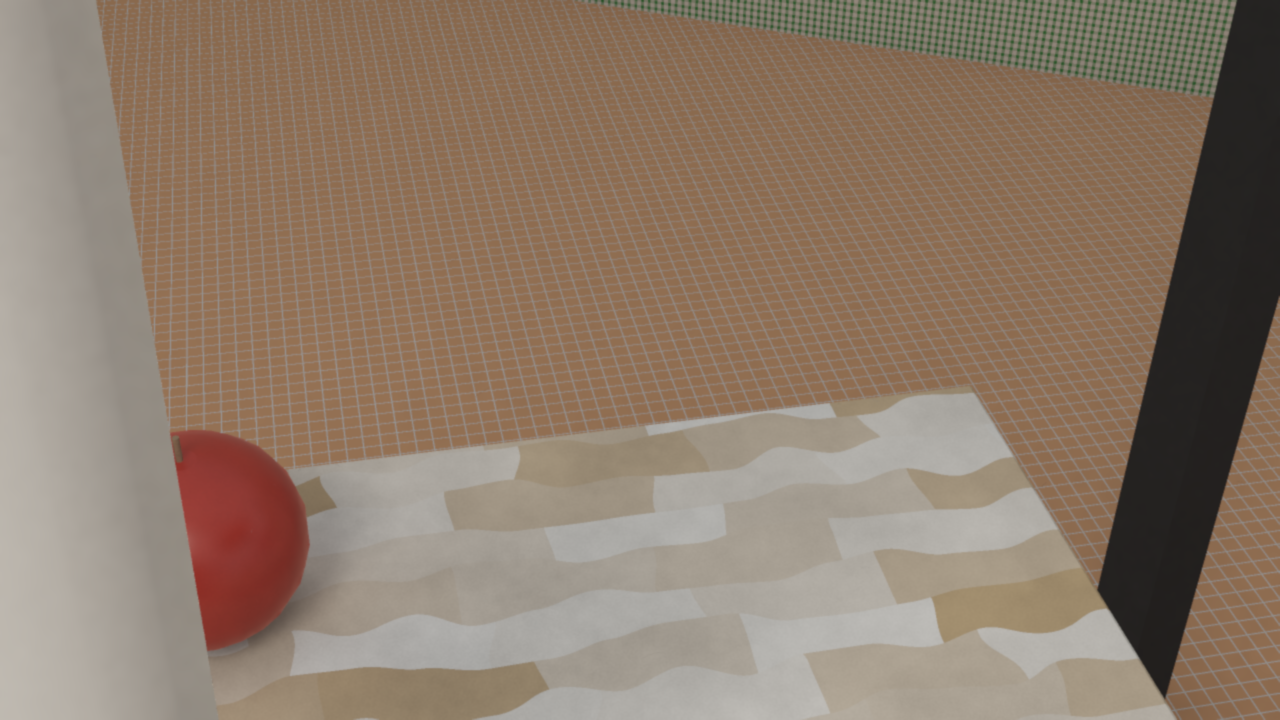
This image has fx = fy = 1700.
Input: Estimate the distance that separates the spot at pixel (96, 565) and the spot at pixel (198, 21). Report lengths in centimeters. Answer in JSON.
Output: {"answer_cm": 272}
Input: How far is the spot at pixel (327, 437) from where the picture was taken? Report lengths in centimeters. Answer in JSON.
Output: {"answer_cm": 193}
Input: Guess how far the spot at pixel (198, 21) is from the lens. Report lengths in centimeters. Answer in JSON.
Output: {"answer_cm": 282}
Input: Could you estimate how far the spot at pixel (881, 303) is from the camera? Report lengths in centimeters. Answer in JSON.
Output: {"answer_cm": 217}
